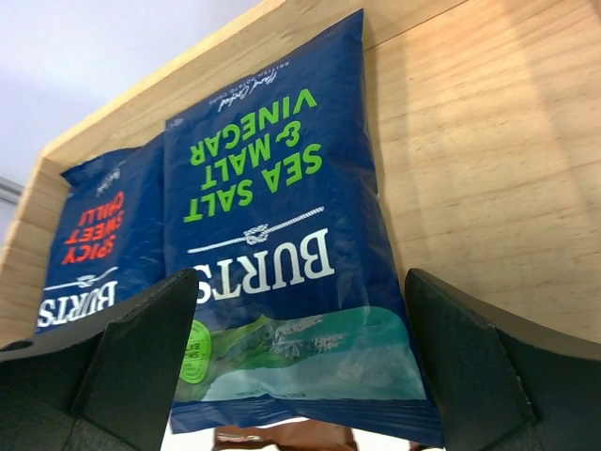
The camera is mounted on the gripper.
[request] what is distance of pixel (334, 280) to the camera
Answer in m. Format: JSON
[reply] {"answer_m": 0.14}
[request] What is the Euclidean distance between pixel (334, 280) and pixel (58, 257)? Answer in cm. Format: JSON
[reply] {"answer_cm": 22}
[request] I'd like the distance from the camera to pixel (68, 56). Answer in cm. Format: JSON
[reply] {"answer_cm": 42}
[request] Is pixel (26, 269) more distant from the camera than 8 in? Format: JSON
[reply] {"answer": true}
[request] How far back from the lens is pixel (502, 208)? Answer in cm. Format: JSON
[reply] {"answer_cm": 15}
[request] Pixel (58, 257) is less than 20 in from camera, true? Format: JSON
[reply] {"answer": true}
